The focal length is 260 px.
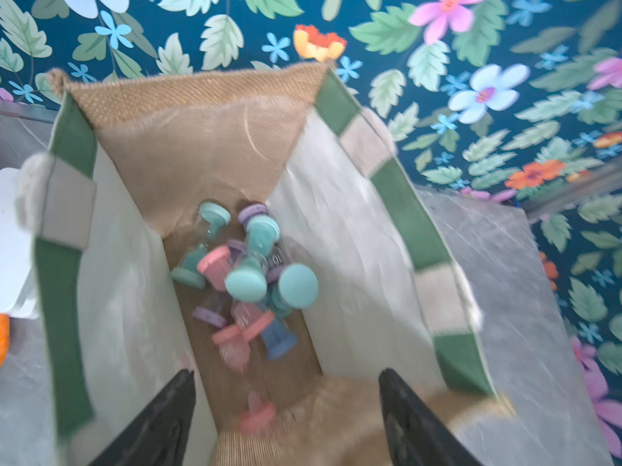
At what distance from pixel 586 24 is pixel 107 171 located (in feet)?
1.637

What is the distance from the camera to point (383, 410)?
9.6 centimetres

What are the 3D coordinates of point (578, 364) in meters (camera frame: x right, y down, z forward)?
(0.482, 0.222, 0.508)

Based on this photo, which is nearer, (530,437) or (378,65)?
(378,65)

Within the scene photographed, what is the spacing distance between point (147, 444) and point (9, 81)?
1.695 ft

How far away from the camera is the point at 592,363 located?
0.544 meters

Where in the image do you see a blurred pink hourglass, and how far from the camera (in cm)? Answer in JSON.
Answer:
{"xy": [258, 411], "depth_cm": 28.7}

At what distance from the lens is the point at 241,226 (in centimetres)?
37.1

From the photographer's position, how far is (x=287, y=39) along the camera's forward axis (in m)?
0.307

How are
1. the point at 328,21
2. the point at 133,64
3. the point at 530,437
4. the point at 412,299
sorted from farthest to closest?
the point at 530,437, the point at 133,64, the point at 328,21, the point at 412,299

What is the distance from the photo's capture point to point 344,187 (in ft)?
0.776

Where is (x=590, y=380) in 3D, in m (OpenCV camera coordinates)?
(0.533, 0.265, 0.539)

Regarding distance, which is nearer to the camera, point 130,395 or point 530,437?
point 130,395

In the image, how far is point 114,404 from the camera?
4.94 inches

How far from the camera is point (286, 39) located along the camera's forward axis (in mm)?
307

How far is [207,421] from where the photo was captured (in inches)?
10.29

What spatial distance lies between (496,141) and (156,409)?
56.6cm

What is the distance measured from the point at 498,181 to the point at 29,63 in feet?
2.601
